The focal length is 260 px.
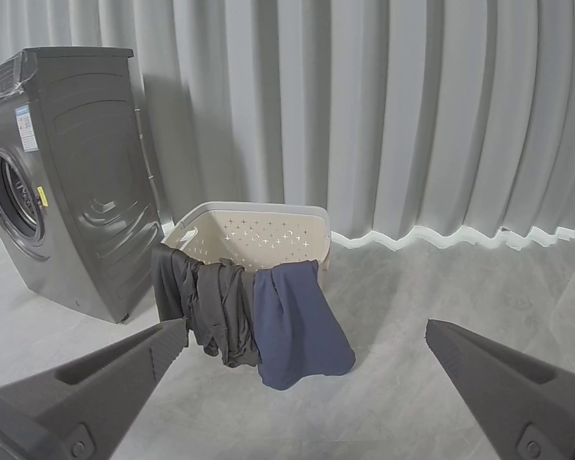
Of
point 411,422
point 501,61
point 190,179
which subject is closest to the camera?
point 411,422

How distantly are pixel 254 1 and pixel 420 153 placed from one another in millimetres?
786

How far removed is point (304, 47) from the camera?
2.284 feet

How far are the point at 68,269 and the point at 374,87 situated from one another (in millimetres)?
1130

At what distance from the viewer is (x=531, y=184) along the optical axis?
0.82m

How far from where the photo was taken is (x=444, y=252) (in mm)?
1014

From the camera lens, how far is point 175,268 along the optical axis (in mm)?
528

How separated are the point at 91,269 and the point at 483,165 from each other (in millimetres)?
1399

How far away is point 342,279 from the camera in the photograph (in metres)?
0.94

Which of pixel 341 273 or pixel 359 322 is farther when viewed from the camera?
pixel 341 273

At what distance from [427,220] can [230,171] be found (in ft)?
2.82

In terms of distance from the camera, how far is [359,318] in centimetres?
79.0

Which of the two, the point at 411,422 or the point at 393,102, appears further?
the point at 393,102

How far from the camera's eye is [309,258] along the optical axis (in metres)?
0.76

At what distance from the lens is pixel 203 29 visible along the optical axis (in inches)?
28.55

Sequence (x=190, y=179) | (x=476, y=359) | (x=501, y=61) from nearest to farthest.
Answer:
(x=476, y=359)
(x=501, y=61)
(x=190, y=179)

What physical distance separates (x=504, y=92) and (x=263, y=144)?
3.075 ft

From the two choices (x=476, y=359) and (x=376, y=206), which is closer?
(x=476, y=359)

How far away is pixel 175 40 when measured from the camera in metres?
0.78

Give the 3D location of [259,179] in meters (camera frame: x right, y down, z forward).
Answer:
(-0.107, -0.188, 0.971)

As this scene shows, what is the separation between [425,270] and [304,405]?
0.67m

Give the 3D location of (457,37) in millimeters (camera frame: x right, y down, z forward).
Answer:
(587, -646, 629)

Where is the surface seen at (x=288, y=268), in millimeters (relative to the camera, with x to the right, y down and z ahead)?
(2, 72, 483)
